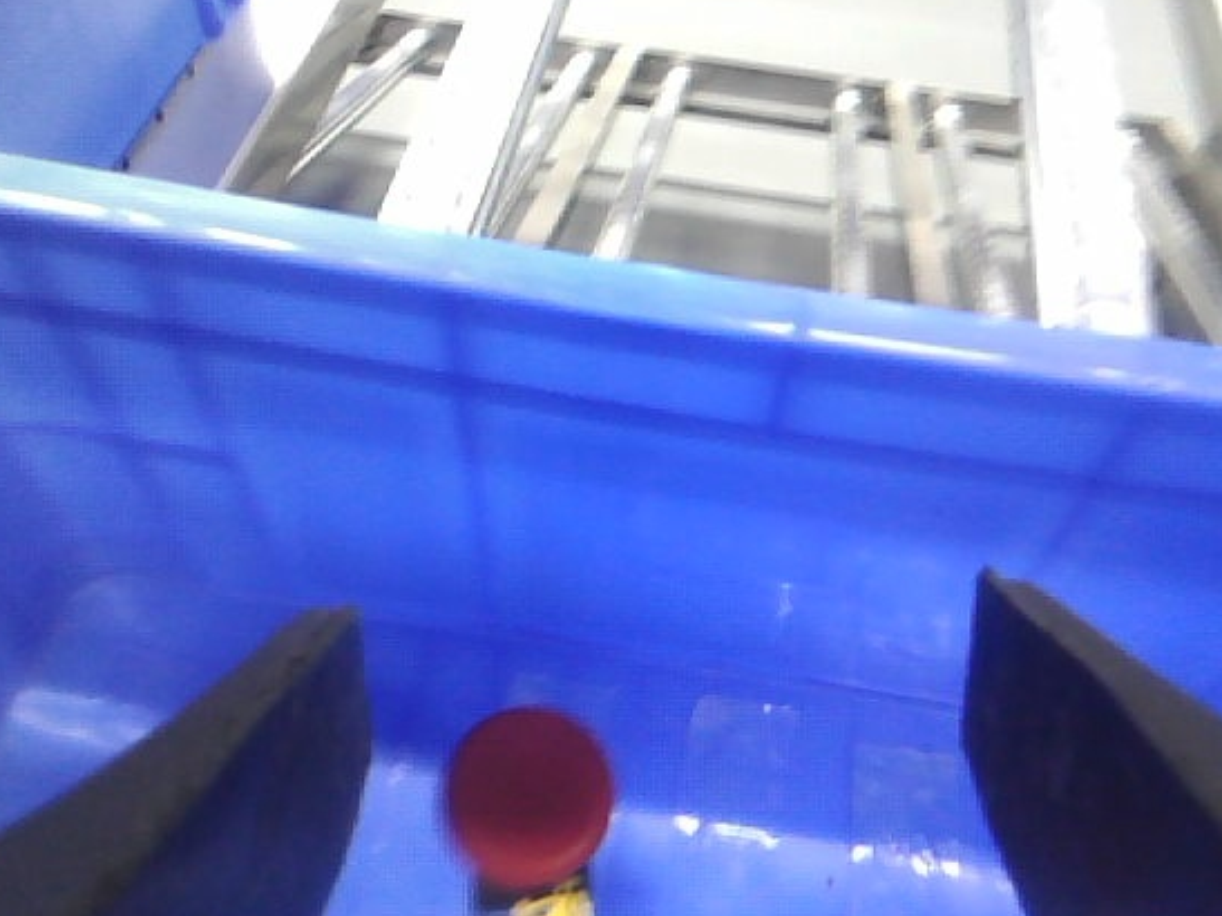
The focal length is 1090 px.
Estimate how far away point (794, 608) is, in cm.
28.3
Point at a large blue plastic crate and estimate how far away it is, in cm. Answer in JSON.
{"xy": [673, 506], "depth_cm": 25.7}
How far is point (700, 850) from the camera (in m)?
0.30
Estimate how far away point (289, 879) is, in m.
0.10
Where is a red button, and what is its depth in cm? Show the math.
Position in the image: (528, 785)
Opposite edges: (512, 709), (547, 884)
Size in pixels = √((547 - 512)² + (884 - 709)²) = 178 px
Physical size ≈ 3.8 cm
Depth = focal length · physical size / size in pixels = 1090 · 3.8 / 178 = 23.3 cm
